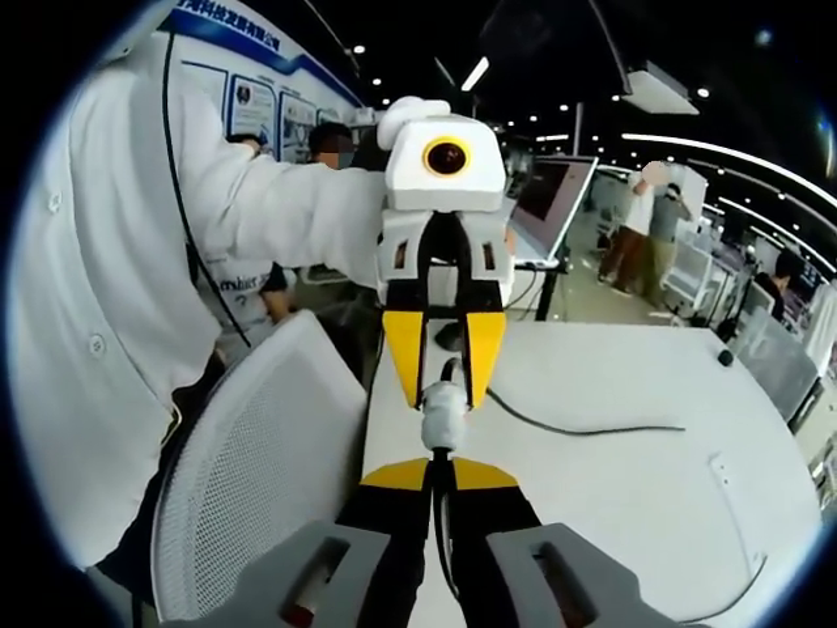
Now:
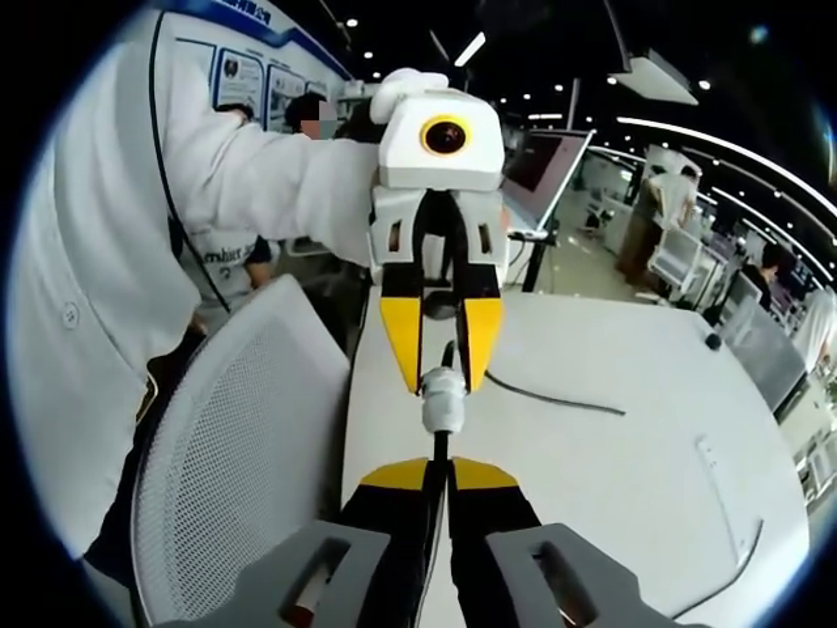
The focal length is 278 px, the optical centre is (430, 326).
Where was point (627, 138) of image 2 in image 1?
[633, 154]
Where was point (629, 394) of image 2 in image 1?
[640, 413]
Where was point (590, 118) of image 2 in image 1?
[596, 137]
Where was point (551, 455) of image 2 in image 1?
[563, 480]
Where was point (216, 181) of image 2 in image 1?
[234, 212]
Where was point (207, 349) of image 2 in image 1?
[229, 380]
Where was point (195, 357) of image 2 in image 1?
[218, 388]
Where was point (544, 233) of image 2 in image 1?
[555, 262]
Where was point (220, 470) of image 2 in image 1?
[241, 492]
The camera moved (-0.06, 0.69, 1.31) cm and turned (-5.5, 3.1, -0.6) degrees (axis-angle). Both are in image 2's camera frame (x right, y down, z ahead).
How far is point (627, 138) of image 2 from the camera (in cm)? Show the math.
Same point in image 1: (633, 154)
Lens distortion: too large to triangulate
Depth by eye ≈ 318.0 cm
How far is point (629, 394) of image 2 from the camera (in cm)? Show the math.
Same point in image 1: (640, 413)
Lens distortion: too large to triangulate
Depth by eye ≈ 38.2 cm
